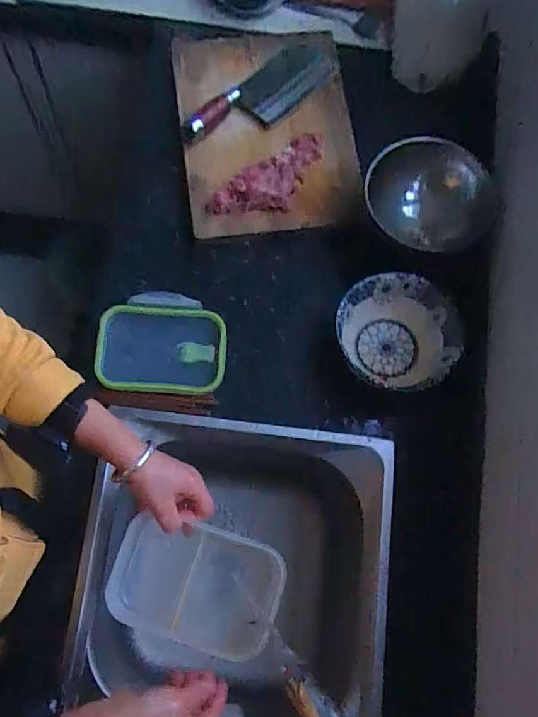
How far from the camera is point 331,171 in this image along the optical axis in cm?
77.6

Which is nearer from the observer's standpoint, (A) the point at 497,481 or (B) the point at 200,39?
(A) the point at 497,481

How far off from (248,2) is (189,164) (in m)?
0.310

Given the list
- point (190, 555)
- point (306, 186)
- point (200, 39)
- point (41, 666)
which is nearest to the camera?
point (190, 555)

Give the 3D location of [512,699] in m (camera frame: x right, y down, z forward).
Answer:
(0.346, 0.487, 0.581)

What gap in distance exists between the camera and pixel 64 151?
1.106 metres

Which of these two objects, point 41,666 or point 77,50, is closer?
point 41,666

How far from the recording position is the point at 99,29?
0.926 m

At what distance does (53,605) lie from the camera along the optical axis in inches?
23.55

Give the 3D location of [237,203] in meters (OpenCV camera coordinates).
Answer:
(-0.055, -0.202, 0.733)

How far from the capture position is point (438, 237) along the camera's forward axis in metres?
0.755

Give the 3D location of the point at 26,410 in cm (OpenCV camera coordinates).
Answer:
(-23.3, 5.5, 40.7)

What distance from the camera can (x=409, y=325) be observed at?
0.692m

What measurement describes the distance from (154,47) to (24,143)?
401mm

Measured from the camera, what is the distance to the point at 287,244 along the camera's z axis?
74.1cm

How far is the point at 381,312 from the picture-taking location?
0.696m

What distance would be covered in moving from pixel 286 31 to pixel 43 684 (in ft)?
3.688

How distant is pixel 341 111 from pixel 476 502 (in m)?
0.625

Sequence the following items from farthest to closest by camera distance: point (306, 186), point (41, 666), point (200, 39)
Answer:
point (200, 39)
point (306, 186)
point (41, 666)

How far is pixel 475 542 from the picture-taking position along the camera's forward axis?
2.263 feet

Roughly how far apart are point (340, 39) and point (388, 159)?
0.299 meters

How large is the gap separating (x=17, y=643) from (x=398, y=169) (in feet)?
2.915
